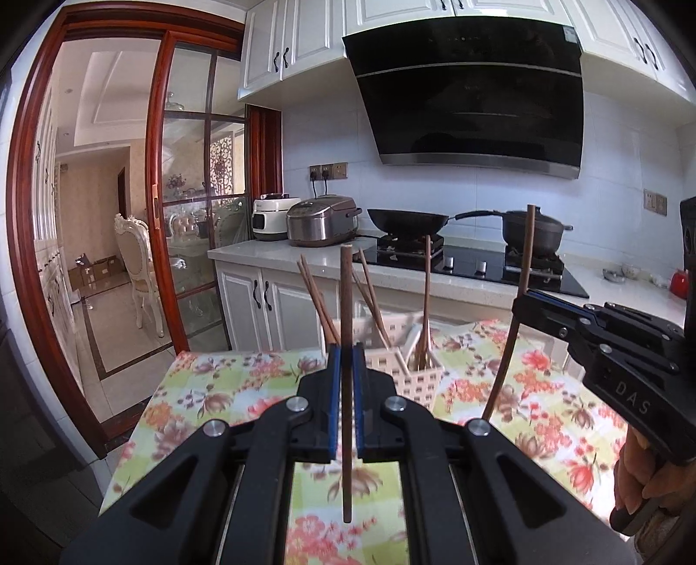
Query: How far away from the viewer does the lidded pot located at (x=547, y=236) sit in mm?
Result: 654 mm
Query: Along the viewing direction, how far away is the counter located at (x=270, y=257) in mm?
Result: 1023 mm
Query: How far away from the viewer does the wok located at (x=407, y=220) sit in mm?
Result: 864 mm
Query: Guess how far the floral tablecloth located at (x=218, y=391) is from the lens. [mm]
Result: 413 mm
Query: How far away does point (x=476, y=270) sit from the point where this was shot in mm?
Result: 748 mm
